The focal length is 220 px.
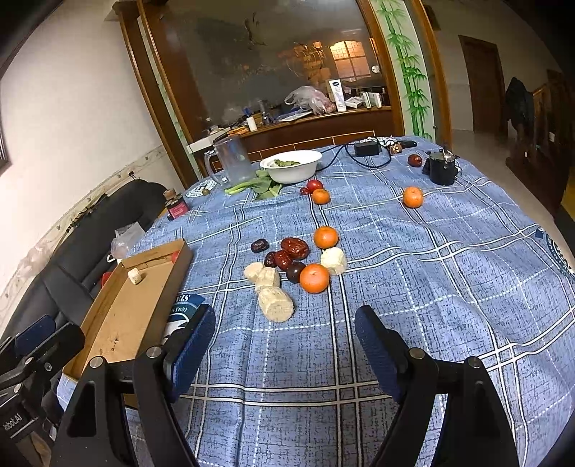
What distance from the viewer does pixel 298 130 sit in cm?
94.2

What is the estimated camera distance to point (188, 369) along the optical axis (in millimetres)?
71

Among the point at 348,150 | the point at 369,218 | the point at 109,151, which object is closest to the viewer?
the point at 369,218

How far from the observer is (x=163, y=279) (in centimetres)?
35.9

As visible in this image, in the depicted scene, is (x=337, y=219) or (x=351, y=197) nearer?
(x=337, y=219)

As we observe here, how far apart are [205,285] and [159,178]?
5.246 feet

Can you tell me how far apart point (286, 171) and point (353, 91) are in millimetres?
827

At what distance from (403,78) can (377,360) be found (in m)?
1.217

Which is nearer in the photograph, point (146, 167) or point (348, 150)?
point (348, 150)

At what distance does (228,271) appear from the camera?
32.6cm

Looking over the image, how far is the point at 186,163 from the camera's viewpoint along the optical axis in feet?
4.891

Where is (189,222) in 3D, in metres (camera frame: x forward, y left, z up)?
(0.493, 0.226, 0.060)

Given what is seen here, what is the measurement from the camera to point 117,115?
1.061m

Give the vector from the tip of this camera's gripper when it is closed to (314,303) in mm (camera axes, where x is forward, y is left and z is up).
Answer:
(111, -33, -25)

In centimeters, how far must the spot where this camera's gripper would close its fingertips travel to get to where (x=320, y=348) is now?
9.5

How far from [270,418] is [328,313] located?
4.83 inches

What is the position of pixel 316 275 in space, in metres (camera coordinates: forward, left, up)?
(0.239, -0.035, -0.030)

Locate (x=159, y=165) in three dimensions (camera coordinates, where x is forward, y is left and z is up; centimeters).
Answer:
(150.2, 100.9, 66.9)

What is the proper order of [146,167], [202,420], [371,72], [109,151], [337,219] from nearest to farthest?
[202,420] → [337,219] → [371,72] → [109,151] → [146,167]

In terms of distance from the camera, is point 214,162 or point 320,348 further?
point 214,162

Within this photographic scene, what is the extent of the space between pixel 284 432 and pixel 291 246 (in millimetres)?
224

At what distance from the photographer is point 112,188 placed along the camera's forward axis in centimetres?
114.9

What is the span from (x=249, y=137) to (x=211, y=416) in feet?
3.833

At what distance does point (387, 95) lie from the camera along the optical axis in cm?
73.5

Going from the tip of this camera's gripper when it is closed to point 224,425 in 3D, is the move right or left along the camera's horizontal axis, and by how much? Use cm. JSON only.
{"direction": "left", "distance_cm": 5.6}

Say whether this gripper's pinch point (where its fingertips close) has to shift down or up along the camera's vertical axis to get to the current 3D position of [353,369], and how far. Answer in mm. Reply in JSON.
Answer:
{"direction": "down", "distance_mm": 70}

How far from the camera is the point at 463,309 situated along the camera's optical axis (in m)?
0.151
